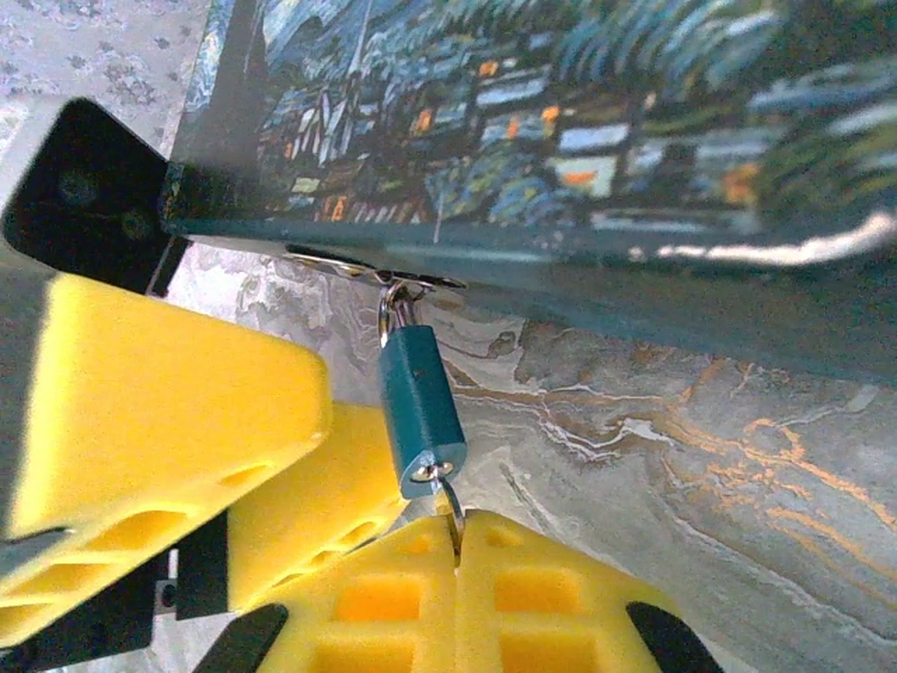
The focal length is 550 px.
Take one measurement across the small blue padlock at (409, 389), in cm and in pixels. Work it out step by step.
Physical size ≈ 1.2 cm
Opposite edges: (381, 396), (447, 380)
Size in the image = √((447 − 381)² + (396 − 380)²) = 68 px
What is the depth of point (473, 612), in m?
0.062
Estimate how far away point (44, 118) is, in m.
0.131
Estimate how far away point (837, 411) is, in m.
0.090
